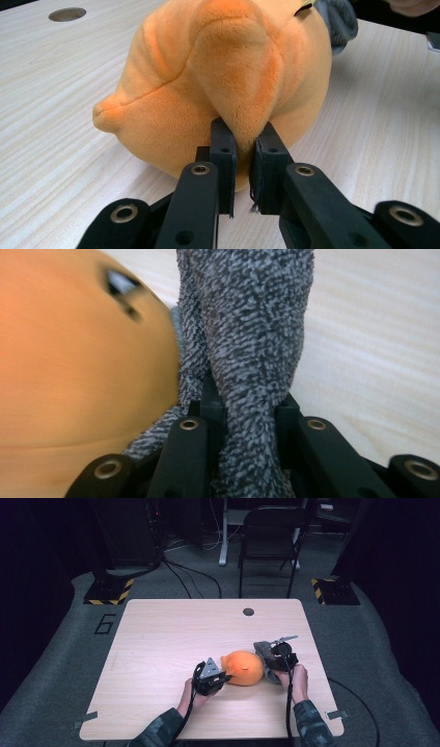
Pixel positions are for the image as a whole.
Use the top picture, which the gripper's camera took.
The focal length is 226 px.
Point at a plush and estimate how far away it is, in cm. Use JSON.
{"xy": [223, 67], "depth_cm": 9.1}
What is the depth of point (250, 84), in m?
0.087
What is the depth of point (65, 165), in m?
0.160
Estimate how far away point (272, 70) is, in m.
0.090
